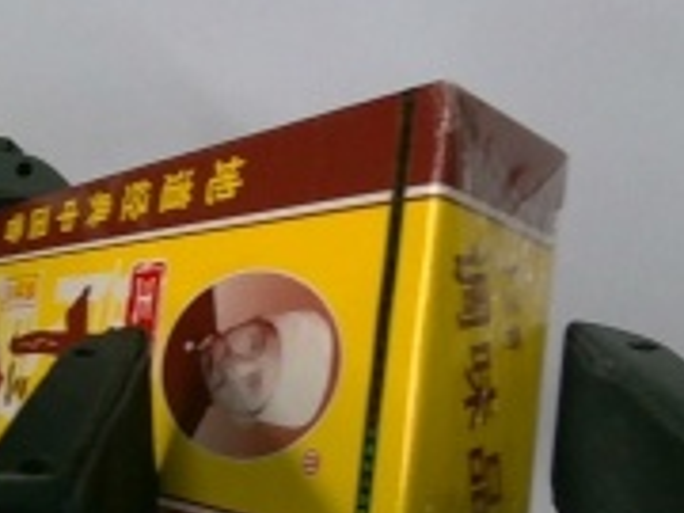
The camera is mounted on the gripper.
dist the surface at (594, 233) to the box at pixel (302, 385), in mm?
177 millimetres

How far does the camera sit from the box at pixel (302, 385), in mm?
92 millimetres

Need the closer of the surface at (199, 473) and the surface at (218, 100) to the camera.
The surface at (199, 473)

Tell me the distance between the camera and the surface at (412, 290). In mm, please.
85 millimetres

